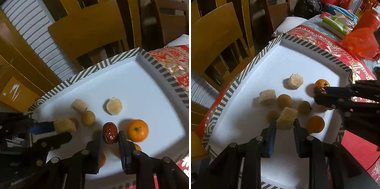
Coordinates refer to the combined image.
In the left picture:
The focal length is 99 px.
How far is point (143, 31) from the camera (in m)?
0.539
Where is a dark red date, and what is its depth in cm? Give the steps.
Position in the image: (110, 133)
Endpoints: (109, 121), (110, 144)
Size in the image = sqrt((110 - 109)^2 + (144 - 121)^2) = 23 px
Actual size: about 2.7 cm
Depth = focal length * actual size / size in the image = 99 * 2.7 / 23 = 11.6 cm
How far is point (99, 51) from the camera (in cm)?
61.1
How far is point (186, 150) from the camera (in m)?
0.108
